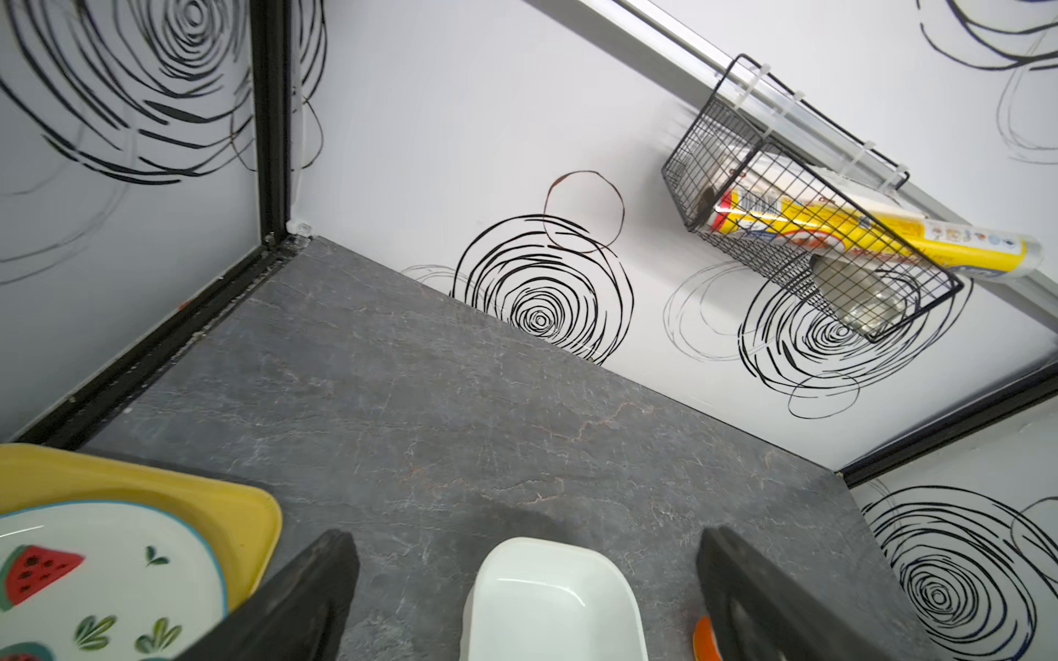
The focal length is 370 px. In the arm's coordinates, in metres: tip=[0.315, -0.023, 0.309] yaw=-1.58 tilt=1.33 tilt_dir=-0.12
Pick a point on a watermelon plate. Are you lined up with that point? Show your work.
Watermelon plate: pixel (115, 565)
Spot straight below the gripper: below the picture
Gap right in the picture: about -0.185 m
Gap up in the picture: about 0.053 m
Picture right, in the arm's axes = (cos(yaw), sin(yaw)) = (cos(-1.58), sin(-1.58)) = (-0.009, -1.000)
Picture up, in the arm's axes = (-sin(yaw), cos(yaw)) = (1.000, -0.009)
Move = gap right * picture right + gap up * picture up = -0.185 * (-0.009, -1.000) + 0.053 * (1.000, -0.009) = (0.055, 0.185) m
Goal = tip + move = (0.315, -0.023) + (0.055, 0.185) = (0.370, 0.162) m
Distance to move = sqrt(0.055^2 + 0.185^2) = 0.193 m
Lined up (within 0.02 m)? 0.193 >= 0.02, so no
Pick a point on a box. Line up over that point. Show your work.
Box: pixel (550, 601)
Spot straight below the gripper: below the picture
Gap right in the picture: about 0.165 m
Gap up in the picture: about 0.071 m
Picture right, in the arm's axes = (cos(yaw), sin(yaw)) = (cos(-1.58), sin(-1.58)) = (-0.009, -1.000)
Picture up, in the arm's axes = (-sin(yaw), cos(yaw)) = (1.000, -0.009)
Move = gap right * picture right + gap up * picture up = 0.165 * (-0.009, -1.000) + 0.071 * (1.000, -0.009) = (0.070, -0.166) m
Goal = tip + move = (0.315, -0.023) + (0.070, -0.166) = (0.385, -0.189) m
Distance to move = sqrt(0.070^2 + (-0.166)^2) = 0.180 m
Lined up before the move (within 0.02 m)? 0.180 >= 0.02, so no
